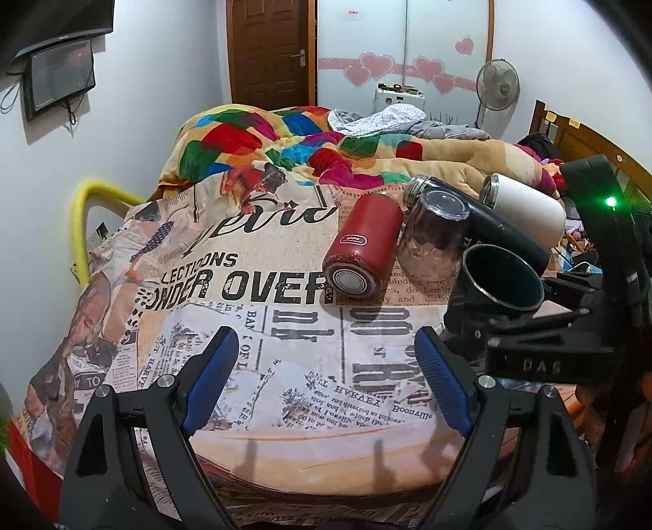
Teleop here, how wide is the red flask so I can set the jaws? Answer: 2.2 inches.
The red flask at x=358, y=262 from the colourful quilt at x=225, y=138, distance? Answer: 24.0 inches.
